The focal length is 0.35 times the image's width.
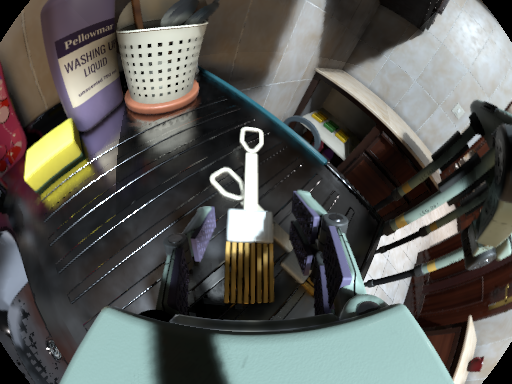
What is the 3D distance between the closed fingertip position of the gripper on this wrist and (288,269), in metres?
0.064

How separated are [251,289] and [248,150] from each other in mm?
148

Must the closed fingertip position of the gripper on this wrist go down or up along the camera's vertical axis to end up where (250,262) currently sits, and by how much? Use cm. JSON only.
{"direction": "down", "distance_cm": 3.7}

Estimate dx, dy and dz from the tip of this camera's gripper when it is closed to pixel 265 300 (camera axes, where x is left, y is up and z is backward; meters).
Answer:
(-0.010, -0.068, -0.006)

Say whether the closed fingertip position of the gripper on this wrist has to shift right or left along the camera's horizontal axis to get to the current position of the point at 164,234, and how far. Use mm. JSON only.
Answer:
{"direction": "left", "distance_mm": 83}

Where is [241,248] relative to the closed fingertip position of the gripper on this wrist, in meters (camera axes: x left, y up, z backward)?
(0.011, -0.025, -0.024)

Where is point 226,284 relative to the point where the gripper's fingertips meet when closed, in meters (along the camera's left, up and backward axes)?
(0.023, -0.053, -0.007)

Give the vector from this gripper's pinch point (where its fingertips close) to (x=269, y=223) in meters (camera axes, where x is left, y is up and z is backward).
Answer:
(-0.015, -0.005, -0.038)

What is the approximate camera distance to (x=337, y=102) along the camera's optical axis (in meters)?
1.249

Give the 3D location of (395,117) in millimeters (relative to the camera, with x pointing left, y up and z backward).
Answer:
(-920, 491, -852)

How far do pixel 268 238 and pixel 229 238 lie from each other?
0.035m

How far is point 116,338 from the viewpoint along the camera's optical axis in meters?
0.021

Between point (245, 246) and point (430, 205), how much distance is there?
0.575m

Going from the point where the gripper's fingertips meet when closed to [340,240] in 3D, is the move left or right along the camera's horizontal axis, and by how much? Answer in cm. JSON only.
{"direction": "right", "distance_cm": 3.9}

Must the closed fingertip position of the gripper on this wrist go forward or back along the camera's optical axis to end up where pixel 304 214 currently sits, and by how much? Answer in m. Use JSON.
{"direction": "back", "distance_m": 0.021}

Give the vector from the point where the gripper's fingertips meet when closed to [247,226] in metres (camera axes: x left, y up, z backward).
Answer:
(0.006, -0.006, -0.033)

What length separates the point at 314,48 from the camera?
629mm

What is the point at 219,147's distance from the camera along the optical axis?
217mm

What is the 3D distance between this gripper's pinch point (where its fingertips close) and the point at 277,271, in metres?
0.062

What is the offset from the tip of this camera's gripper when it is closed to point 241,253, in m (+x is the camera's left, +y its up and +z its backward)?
(0.011, -0.029, -0.022)
